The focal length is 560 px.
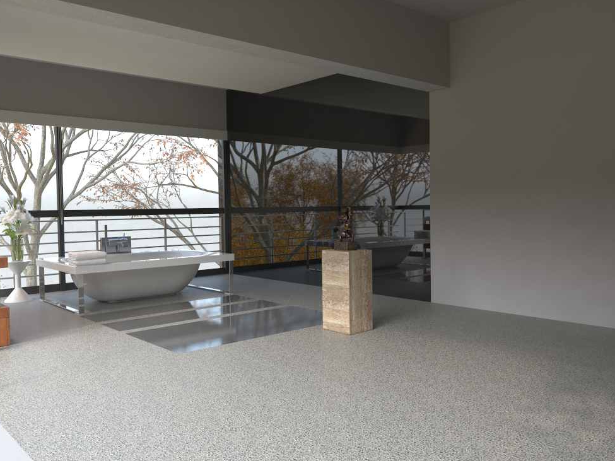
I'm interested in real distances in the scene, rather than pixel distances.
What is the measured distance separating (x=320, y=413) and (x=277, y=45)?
282 centimetres

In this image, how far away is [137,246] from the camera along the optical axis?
9662 mm

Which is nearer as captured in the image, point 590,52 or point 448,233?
point 590,52

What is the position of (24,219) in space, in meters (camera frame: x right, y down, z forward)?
(-3.31, -0.13, 6.54)

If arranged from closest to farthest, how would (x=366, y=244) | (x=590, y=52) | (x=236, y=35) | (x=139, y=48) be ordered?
1. (x=236, y=35)
2. (x=590, y=52)
3. (x=139, y=48)
4. (x=366, y=244)

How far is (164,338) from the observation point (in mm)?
4654

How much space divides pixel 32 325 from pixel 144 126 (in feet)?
12.4

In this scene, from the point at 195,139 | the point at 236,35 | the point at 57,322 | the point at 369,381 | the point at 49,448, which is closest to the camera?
the point at 49,448

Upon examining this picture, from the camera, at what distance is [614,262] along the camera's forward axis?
15.7 ft

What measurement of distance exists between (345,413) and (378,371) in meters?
0.78

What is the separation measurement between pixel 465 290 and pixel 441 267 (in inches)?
14.5

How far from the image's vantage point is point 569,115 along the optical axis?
5.00 metres

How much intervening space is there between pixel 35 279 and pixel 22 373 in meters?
16.5

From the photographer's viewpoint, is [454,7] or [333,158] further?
[333,158]

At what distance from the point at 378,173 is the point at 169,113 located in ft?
11.7

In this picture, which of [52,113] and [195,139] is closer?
[52,113]

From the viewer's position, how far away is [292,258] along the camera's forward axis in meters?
7.97

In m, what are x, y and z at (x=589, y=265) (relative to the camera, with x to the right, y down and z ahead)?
(2.48, 0.31, 4.93)

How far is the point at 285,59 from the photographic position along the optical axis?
4673mm

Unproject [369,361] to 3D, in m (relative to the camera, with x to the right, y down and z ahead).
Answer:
(0.43, 0.90, 3.89)

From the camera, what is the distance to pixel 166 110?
8379 mm

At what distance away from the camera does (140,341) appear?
14.9 ft

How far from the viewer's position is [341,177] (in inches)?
282
